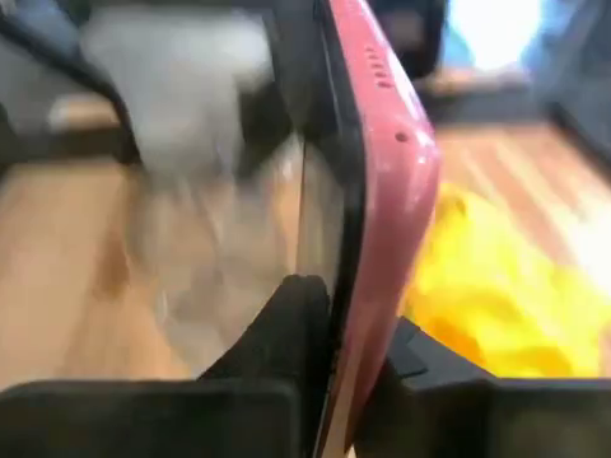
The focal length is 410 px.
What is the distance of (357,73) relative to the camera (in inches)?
2.59

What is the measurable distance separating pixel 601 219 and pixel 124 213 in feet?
1.61

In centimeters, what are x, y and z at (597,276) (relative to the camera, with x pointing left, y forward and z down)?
(-25.3, 36.6, 4.1)

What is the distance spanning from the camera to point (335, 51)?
0.07 meters

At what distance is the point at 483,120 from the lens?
0.56m

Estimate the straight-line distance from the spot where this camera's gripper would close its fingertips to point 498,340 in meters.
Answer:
0.22

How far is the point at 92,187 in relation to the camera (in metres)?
0.48

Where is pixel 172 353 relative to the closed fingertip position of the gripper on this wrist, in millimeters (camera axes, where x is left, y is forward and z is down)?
(113, 218, 80)

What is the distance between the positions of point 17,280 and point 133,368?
0.547 ft

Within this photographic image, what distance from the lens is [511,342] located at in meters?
0.29

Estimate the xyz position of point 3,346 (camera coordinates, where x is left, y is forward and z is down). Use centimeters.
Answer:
(25.2, 33.5, 9.8)

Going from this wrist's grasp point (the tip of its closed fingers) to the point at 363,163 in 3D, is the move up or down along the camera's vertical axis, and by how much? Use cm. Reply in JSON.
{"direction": "up", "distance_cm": 2.7}

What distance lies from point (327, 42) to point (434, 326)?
0.859ft

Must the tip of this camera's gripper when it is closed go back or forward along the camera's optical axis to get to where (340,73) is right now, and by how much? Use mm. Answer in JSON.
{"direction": "back", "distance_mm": 41}

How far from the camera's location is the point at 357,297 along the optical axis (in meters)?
0.06

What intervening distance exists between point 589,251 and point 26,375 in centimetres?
49.4

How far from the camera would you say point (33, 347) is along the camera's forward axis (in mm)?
333

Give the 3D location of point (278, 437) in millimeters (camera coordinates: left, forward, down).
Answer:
(2, 36, 18)

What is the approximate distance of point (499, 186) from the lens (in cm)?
45.7

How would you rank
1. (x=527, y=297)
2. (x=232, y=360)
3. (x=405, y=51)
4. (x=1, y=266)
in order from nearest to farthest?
(x=232, y=360) → (x=405, y=51) → (x=527, y=297) → (x=1, y=266)

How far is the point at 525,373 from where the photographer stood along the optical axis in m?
0.29

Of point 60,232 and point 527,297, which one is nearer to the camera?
point 527,297

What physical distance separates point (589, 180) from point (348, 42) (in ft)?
1.61

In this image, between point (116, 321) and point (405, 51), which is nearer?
point (405, 51)

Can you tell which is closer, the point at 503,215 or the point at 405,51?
the point at 405,51

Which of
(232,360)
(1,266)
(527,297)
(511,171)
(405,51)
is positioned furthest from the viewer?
(511,171)

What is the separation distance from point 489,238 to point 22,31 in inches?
20.77
